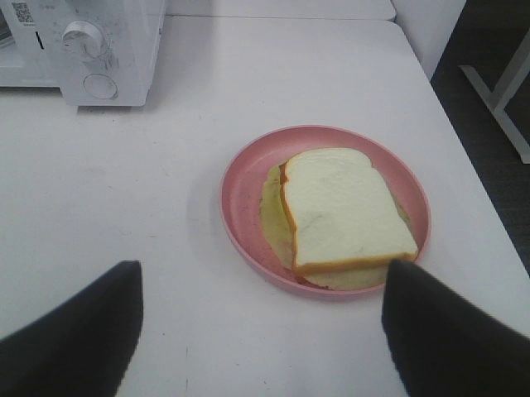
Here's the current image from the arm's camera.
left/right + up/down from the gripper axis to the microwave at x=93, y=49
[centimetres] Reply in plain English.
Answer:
Aiming the tool tip at the microwave without moving forward requires 16.8 cm left and 4.8 cm up.
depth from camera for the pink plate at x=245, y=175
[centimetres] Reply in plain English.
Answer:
The depth of the pink plate is 45.1 cm.
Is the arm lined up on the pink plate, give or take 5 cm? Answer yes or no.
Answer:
No
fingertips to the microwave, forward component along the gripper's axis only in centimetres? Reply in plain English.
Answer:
Projected onto the approach axis, the distance from the fingertips to the microwave comes to 34.8 cm.
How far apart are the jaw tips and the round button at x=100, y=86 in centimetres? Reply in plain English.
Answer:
The separation between the fingertips and the round button at x=100, y=86 measures 43.1 cm.
